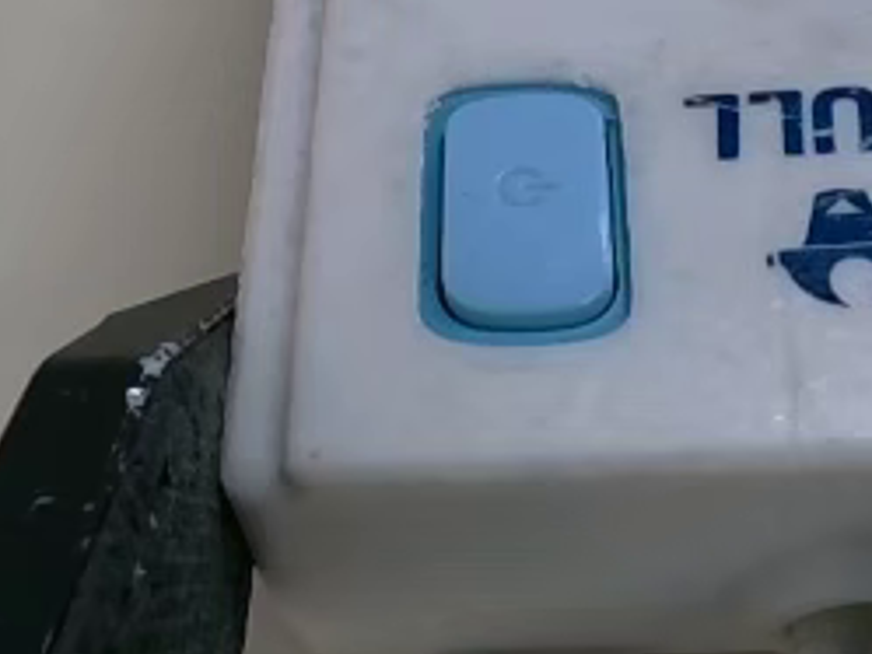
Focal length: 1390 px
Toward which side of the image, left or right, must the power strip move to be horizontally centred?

Left.

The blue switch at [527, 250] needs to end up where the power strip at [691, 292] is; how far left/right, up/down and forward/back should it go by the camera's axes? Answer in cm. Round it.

Right 1 centimetre, down 0 centimetres, back 0 centimetres.

